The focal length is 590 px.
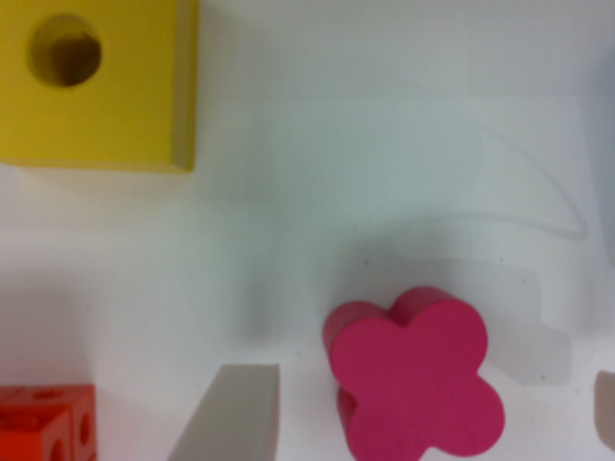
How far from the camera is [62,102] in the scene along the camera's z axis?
13.7 cm

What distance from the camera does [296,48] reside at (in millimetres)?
167

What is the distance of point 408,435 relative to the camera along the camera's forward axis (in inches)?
5.75

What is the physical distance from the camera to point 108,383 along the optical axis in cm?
16.8

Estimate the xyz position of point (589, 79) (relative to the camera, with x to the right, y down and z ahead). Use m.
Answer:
(0.080, -0.043, 0.170)

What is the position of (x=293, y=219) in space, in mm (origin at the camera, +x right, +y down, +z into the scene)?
(-5, -3, 169)

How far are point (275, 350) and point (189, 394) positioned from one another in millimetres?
28

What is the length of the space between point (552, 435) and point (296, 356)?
0.078m

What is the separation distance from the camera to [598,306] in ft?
0.564

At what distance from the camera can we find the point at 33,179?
0.544ft

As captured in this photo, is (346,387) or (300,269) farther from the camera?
(300,269)

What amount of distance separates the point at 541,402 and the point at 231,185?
0.358ft

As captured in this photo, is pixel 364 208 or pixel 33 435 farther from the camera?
pixel 364 208

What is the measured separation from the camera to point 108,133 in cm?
13.7

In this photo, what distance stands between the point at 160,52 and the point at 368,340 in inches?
3.32

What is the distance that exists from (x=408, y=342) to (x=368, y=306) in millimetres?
20

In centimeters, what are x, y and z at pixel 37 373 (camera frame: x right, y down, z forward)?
(-7.6, 4.1, 16.7)

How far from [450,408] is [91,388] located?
0.097m

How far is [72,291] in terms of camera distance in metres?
0.167

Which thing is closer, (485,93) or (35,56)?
(35,56)

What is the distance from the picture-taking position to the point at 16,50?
13.6 centimetres
